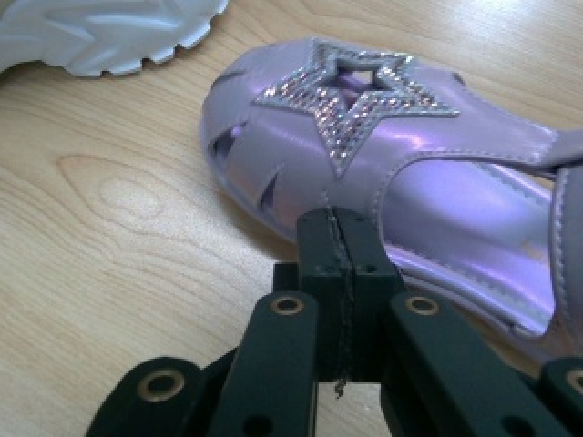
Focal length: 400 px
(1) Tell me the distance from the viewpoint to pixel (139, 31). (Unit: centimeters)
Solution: 15.1 cm
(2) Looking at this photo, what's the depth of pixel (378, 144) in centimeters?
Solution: 11.3 cm
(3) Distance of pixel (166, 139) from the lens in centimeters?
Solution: 15.2 cm
